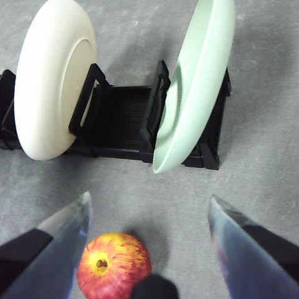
The apple at pixel (113, 272) or the point at (238, 88): which one is farther away from the camera?

It would be the point at (238, 88).

Can you tell how far the point at (184, 74) is from the camera?

Roughly 37.2cm.

Would you say the point at (141, 190) is behind the point at (186, 248), depth-wise, from the camera's view?

yes

How far back from the lens is the point at (23, 225)?

I'd say 40.7cm.

The point at (123, 20) or the point at (13, 106), farther from camera?

The point at (123, 20) is more distant.

How far do you reckon the point at (123, 20) is from the apple at pixel (113, 272)?

Roughly 44.0cm.

